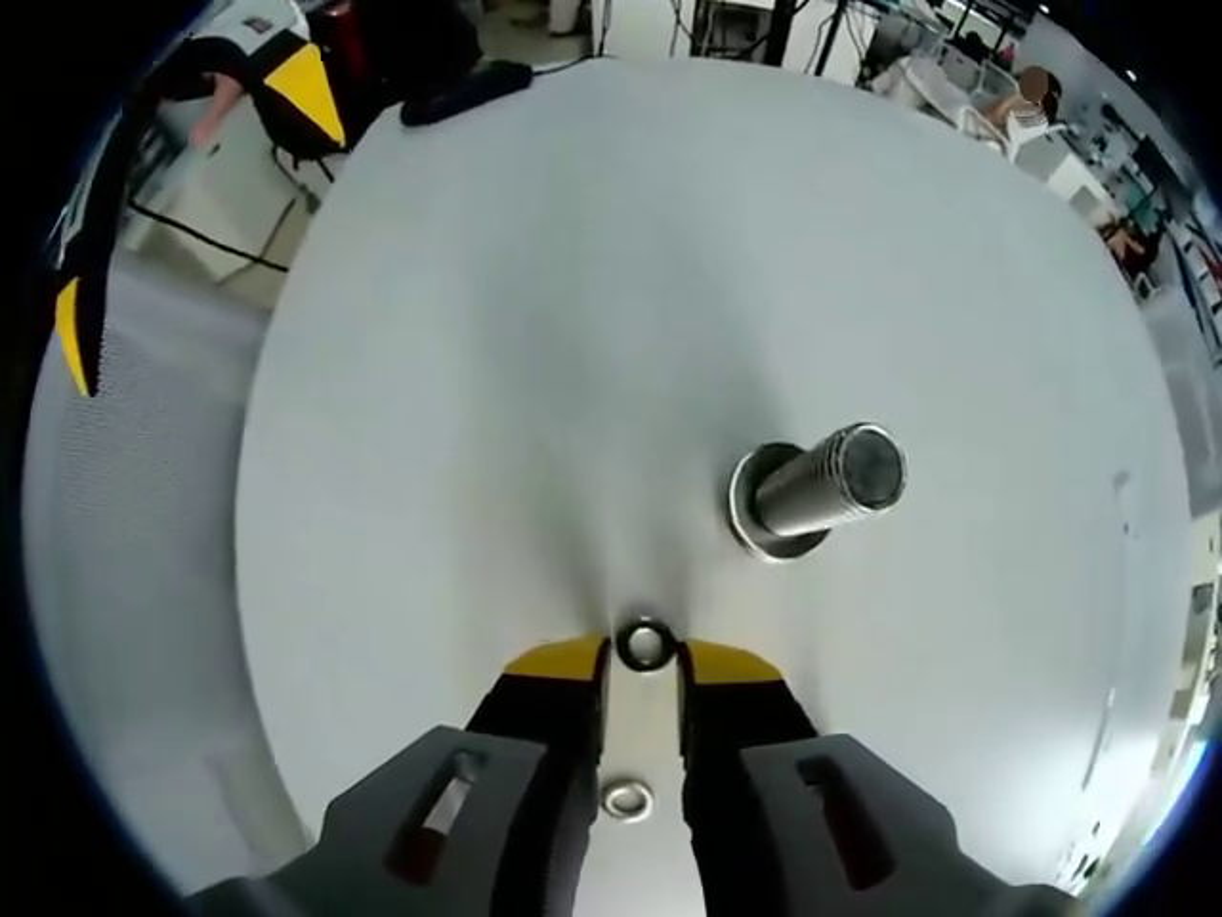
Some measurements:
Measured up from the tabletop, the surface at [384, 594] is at 0 inches.
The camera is 5 inches above the tabletop.
